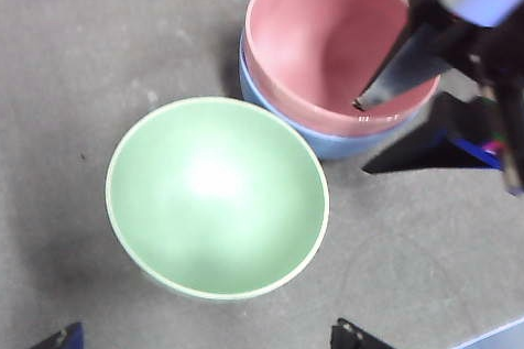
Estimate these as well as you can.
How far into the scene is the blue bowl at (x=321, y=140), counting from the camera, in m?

0.362 meters

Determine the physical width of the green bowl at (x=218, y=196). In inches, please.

5.8 inches

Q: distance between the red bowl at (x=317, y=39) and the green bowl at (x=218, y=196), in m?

0.169 meters

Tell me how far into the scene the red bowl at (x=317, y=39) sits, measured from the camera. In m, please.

0.436 meters

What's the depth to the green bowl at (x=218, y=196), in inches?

15.6 inches

